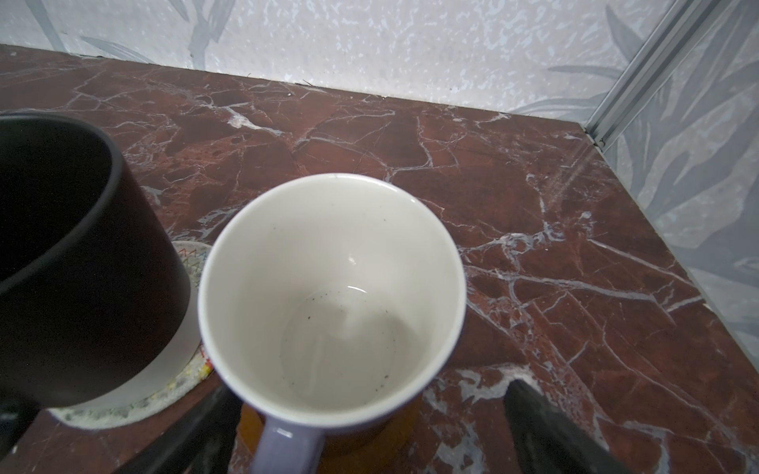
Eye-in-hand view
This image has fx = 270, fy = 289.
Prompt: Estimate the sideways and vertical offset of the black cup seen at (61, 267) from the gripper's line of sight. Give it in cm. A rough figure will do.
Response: 8 centimetres to the left, 5 centimetres up.

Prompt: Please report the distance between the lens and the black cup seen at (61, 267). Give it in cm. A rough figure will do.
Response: 7 centimetres.

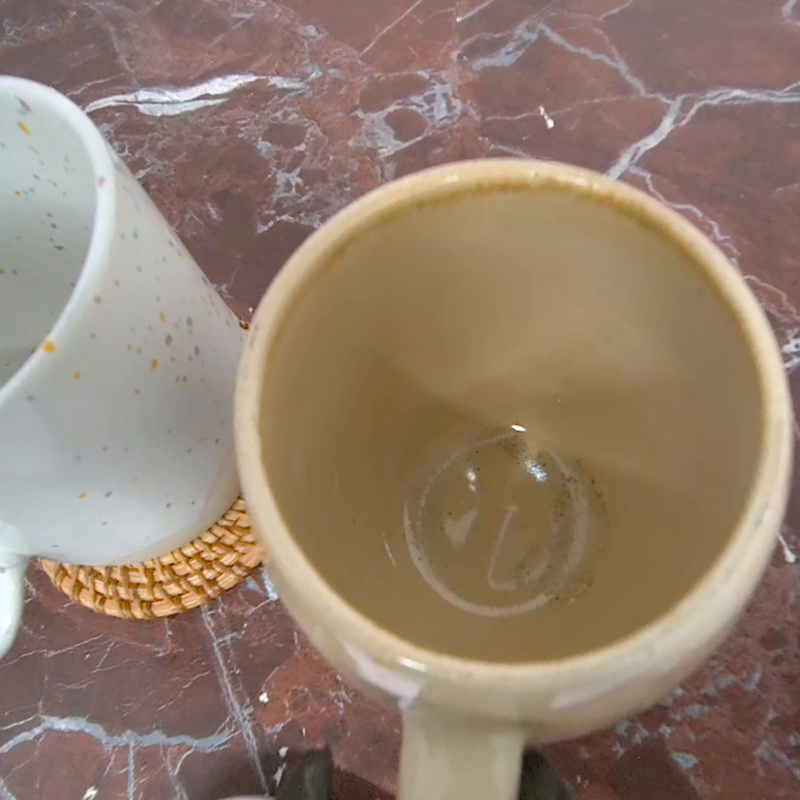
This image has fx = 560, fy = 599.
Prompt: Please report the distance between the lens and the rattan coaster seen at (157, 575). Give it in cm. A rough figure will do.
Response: 18 centimetres.

